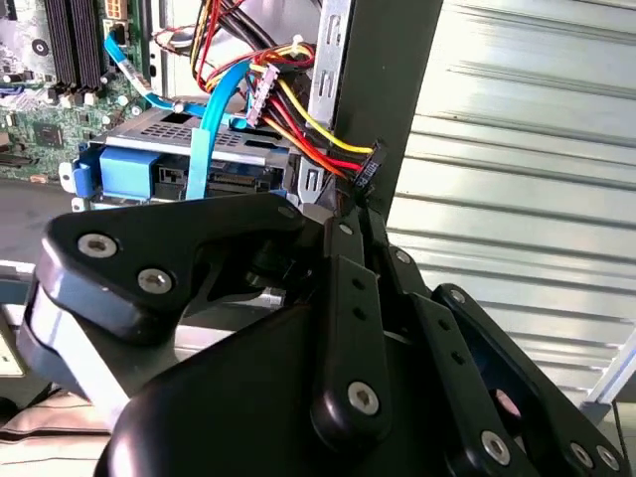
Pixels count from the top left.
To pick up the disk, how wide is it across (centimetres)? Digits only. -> 2.8
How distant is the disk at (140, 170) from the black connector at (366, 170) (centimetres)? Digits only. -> 12.9
